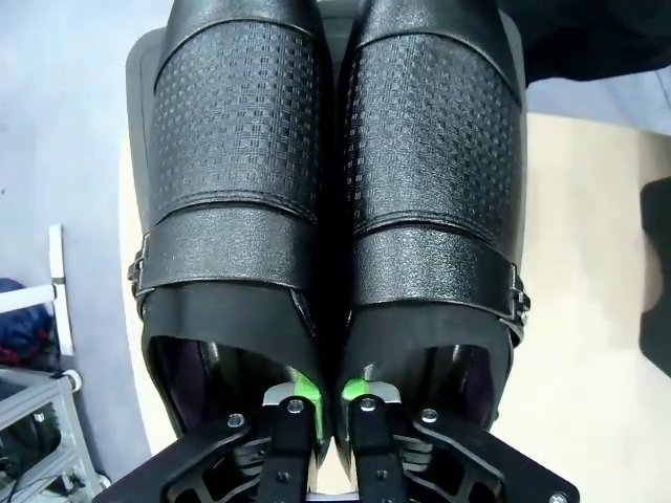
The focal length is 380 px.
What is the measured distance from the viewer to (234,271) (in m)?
0.101

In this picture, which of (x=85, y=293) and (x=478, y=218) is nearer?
(x=478, y=218)

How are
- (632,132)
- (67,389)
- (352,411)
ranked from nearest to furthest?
(352,411), (632,132), (67,389)

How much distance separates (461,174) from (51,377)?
1552mm

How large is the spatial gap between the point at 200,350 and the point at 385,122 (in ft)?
0.328

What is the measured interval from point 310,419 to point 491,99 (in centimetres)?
11.8

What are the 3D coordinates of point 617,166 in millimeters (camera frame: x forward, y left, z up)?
(278, -263, 85)

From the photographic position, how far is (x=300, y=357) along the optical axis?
0.347 ft

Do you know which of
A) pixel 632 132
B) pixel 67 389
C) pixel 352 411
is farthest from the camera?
pixel 67 389

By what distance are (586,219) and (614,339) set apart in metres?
0.119

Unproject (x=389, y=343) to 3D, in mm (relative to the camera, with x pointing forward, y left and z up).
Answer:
(104, -15, -24)

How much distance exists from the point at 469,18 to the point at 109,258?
139.2 centimetres

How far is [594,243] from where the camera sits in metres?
0.282

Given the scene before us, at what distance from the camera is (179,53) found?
116 millimetres

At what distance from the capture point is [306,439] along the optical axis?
0.090 m

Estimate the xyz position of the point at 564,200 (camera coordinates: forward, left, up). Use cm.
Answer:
(28.1, -19.6, 4.8)

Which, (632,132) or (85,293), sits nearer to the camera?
(632,132)

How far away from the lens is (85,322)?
1.220 metres

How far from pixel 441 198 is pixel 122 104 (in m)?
1.446

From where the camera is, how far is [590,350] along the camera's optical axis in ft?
0.939

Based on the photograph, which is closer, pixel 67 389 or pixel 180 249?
pixel 180 249

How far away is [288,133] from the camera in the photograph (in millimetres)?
115

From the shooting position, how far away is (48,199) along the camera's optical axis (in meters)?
1.198
